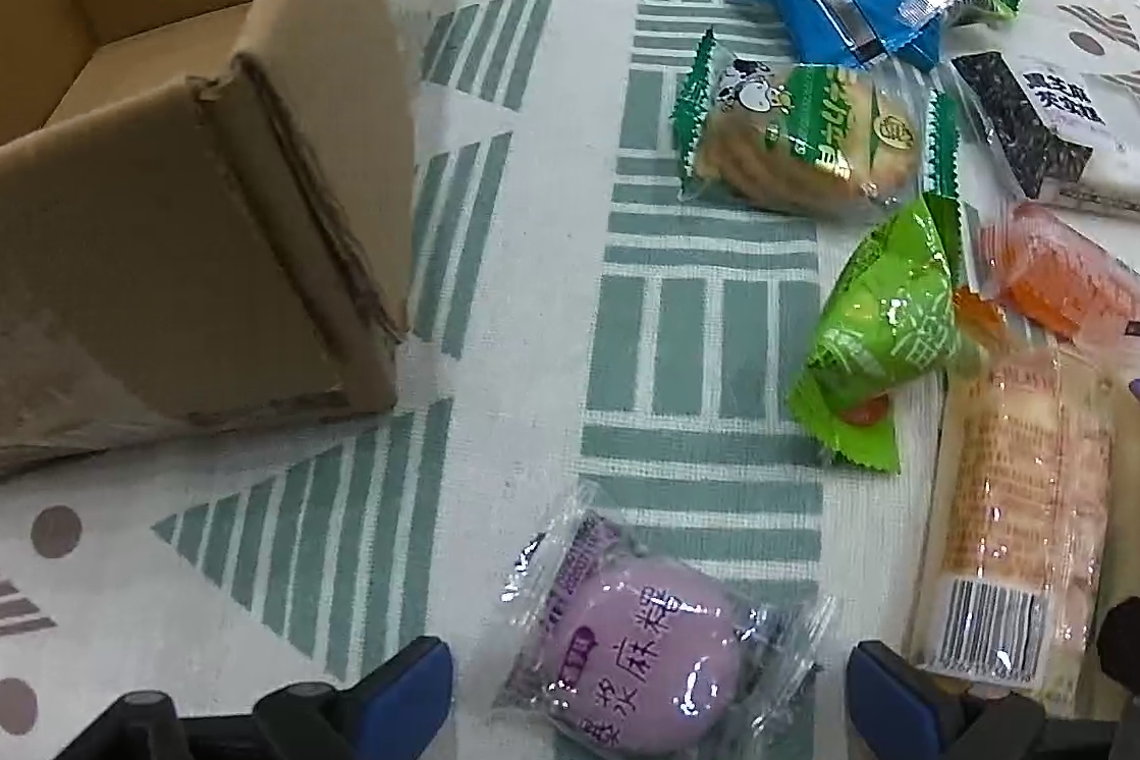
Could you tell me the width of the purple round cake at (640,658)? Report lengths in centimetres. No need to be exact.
My estimate is 3 centimetres.
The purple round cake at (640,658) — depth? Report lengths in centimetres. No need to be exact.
Maybe 13 centimetres.
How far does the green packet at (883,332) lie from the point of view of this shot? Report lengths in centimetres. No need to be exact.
Estimated at 14 centimetres.
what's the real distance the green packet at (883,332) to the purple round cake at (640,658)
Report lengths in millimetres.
Close to 77 millimetres.
